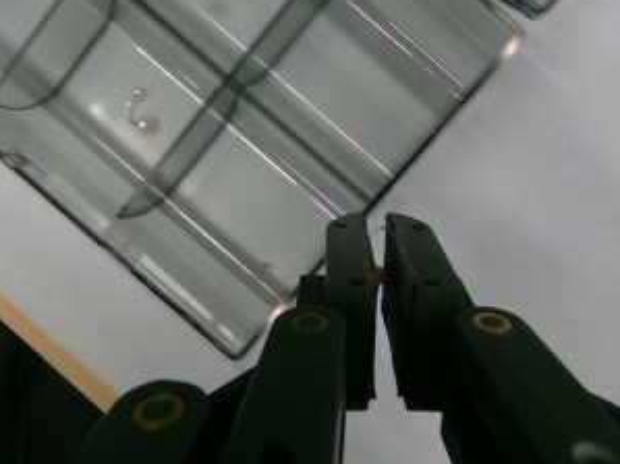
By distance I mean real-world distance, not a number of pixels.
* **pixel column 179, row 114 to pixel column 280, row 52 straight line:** 4.4 centimeters
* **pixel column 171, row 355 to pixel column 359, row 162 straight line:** 10.7 centimeters
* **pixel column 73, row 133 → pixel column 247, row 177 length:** 6.9 centimeters
